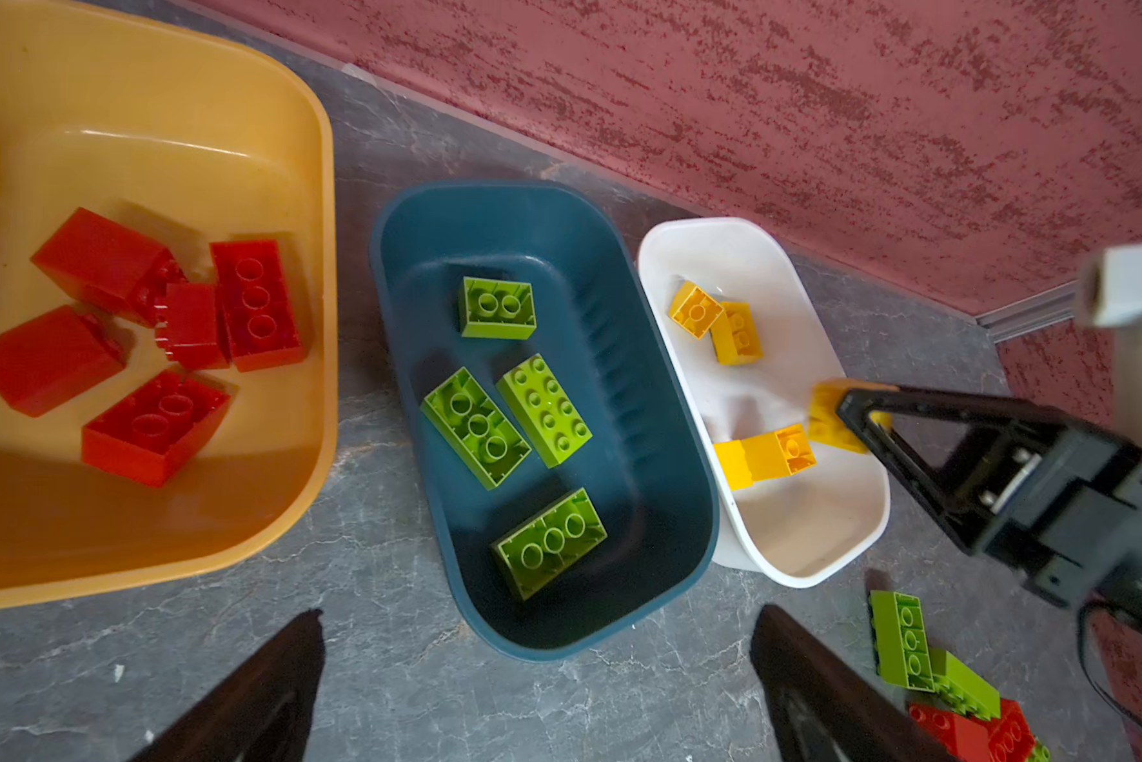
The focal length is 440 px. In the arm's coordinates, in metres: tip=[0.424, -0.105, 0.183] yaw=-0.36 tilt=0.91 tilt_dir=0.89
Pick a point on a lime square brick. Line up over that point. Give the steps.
Lime square brick: at (481, 433)
Where the gripper would land: (418, 599)
Offset right in the picture ≈ 0.026 m
Offset up in the picture ≈ 0.085 m
Picture right, in the arm's axes = (cos(yaw), sin(yaw)) = (cos(-0.36), sin(-0.36)) = (0.936, -0.352)
Picture up, in the arm's axes = (-sin(yaw), cos(yaw)) = (0.352, 0.936)
Move = offset right · picture right + offset up · picture up = 0.026 · (0.936, -0.352) + 0.085 · (0.352, 0.936) = (0.054, 0.070) m
Goal = tip + move = (0.424, -0.105) + (0.054, 0.070) = (0.478, -0.035) m
Distance to move = √(0.054² + 0.070²) = 0.088 m
Lined up before moving (within 0.02 m)? 0.088 ≥ 0.02, so no
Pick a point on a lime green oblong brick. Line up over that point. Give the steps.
Lime green oblong brick: at (541, 407)
Where the gripper would land: (418, 599)
Offset right in the picture ≈ 0.064 m
Offset up in the picture ≈ 0.104 m
Picture right, in the arm's axes = (cos(yaw), sin(yaw)) = (cos(-0.36), sin(-0.36)) = (0.936, -0.352)
Picture up, in the arm's axes = (-sin(yaw), cos(yaw)) = (0.352, 0.936)
Move = offset right · picture right + offset up · picture up = 0.064 · (0.936, -0.352) + 0.104 · (0.352, 0.936) = (0.097, 0.075) m
Goal = tip + move = (0.424, -0.105) + (0.097, 0.075) = (0.521, -0.030) m
Distance to move = √(0.097² + 0.075²) = 0.123 m
Lined up before moving (within 0.02 m)? 0.123 ≥ 0.02, so no
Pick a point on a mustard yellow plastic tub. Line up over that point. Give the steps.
Mustard yellow plastic tub: at (124, 117)
Where the gripper would land: (418, 599)
Offset right in the picture ≈ -0.185 m
Offset up in the picture ≈ 0.233 m
Picture right, in the arm's axes = (cos(yaw), sin(yaw)) = (cos(-0.36), sin(-0.36)) = (0.936, -0.352)
Picture up, in the arm's axes = (-sin(yaw), cos(yaw)) = (0.352, 0.936)
Move = offset right · picture right + offset up · picture up = -0.185 · (0.936, -0.352) + 0.233 · (0.352, 0.936) = (-0.091, 0.283) m
Goal = tip + move = (0.424, -0.105) + (-0.091, 0.283) = (0.333, 0.178) m
Distance to move = √((-0.091)² + 0.283²) = 0.297 m
Lined up before moving (within 0.02 m)? 0.297 ≥ 0.02, so no
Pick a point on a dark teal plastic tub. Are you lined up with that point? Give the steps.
Dark teal plastic tub: at (524, 232)
Where the gripper would land: (418, 599)
Offset right in the picture ≈ 0.047 m
Offset up in the picture ≈ 0.222 m
Picture right, in the arm's axes = (cos(yaw), sin(yaw)) = (cos(-0.36), sin(-0.36)) = (0.936, -0.352)
Picture up, in the arm's axes = (-sin(yaw), cos(yaw)) = (0.352, 0.936)
Move = offset right · picture right + offset up · picture up = 0.047 · (0.936, -0.352) + 0.222 · (0.352, 0.936) = (0.122, 0.191) m
Goal = tip + move = (0.424, -0.105) + (0.122, 0.191) = (0.546, 0.086) m
Distance to move = √(0.122² + 0.191²) = 0.227 m
Lined up (within 0.02 m)? 0.227 ≥ 0.02, so no
